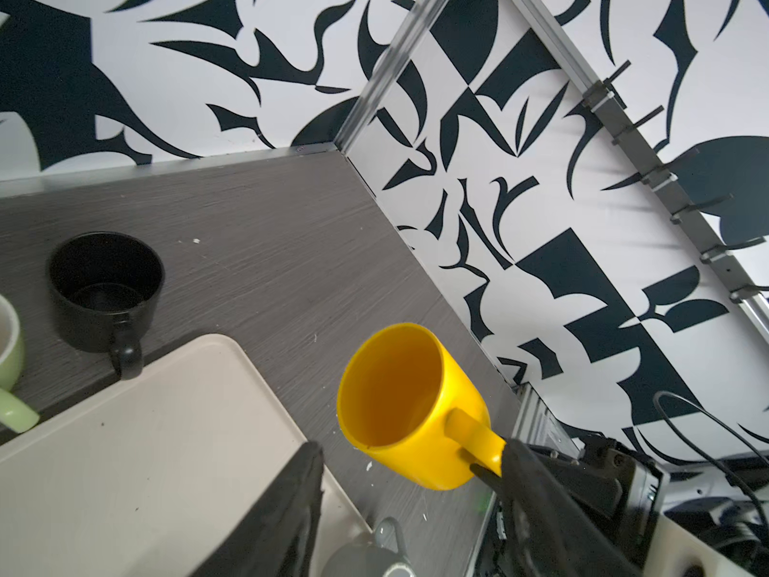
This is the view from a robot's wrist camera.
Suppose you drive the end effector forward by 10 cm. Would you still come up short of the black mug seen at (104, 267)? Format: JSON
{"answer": true}
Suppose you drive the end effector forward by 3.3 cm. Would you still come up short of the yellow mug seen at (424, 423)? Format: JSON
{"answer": true}
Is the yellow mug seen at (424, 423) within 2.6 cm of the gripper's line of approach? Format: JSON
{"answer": false}
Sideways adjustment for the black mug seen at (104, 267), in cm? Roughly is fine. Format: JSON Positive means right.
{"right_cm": -32}
